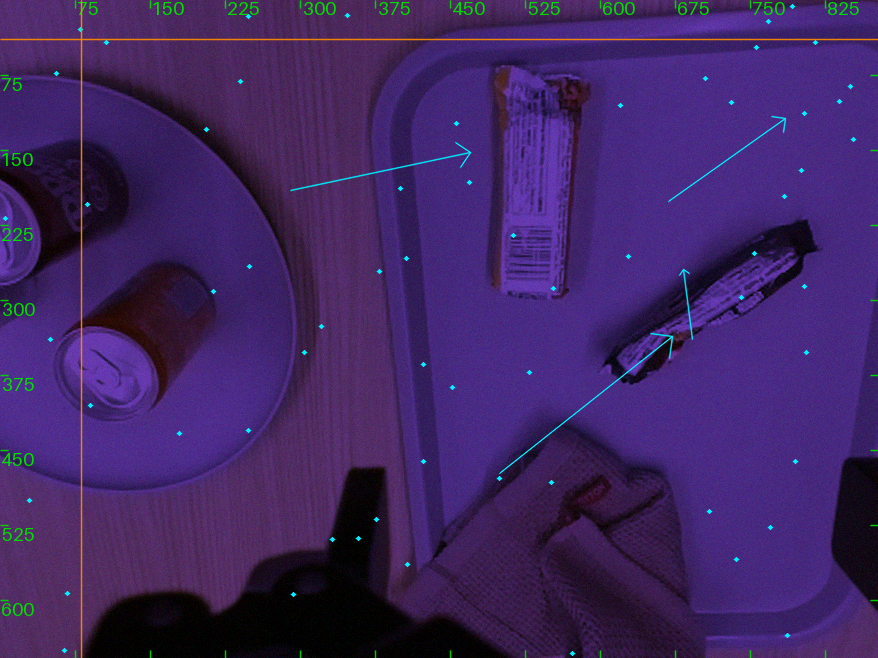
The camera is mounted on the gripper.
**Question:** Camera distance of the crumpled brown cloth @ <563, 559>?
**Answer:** 542 mm

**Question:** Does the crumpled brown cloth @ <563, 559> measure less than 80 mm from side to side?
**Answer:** nope

